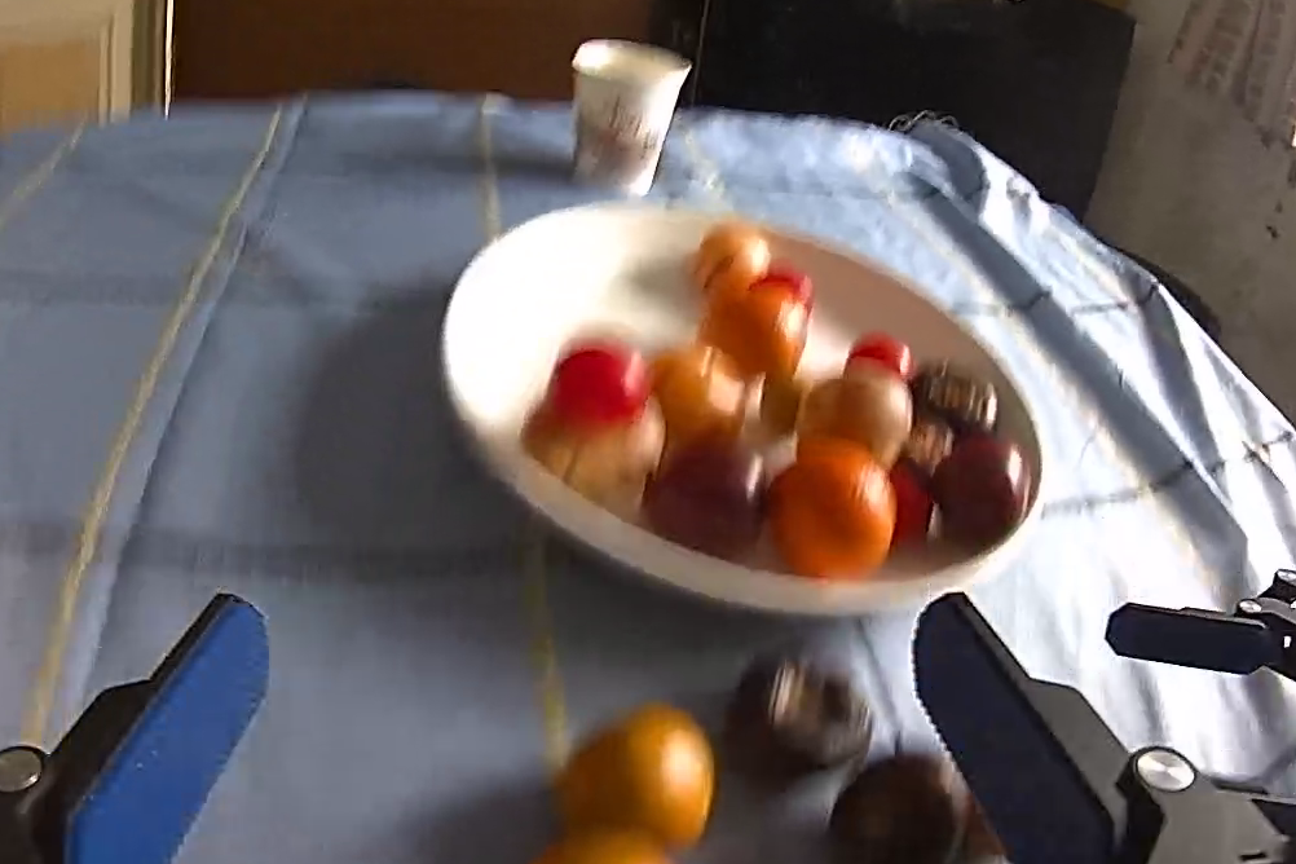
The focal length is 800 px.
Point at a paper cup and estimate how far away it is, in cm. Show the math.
Pixel: (625, 88)
Edge pixels: (575, 99), (668, 129)
Apparent size = sqrt((668 - 575)^2 + (129 - 99)^2) = 98 px
True size: about 6.1 cm
Distance = focal length * true size / apparent size = 800 * 6.1 / 98 = 49.8 cm
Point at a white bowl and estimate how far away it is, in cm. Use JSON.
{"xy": [603, 269], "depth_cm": 38.2}
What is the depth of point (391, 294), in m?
0.38
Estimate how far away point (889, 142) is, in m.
0.66
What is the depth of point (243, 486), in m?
0.27
